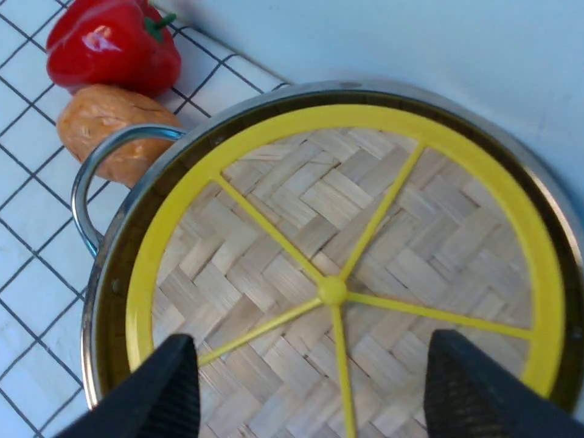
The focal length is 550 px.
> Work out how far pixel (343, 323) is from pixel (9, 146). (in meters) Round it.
~0.33 m
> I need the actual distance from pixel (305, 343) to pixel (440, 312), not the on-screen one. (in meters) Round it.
~0.07 m
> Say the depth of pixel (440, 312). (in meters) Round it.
~0.27 m
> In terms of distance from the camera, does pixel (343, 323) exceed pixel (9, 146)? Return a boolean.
false
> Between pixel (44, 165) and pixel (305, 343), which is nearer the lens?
pixel (305, 343)
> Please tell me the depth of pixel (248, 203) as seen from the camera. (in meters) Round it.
~0.31 m
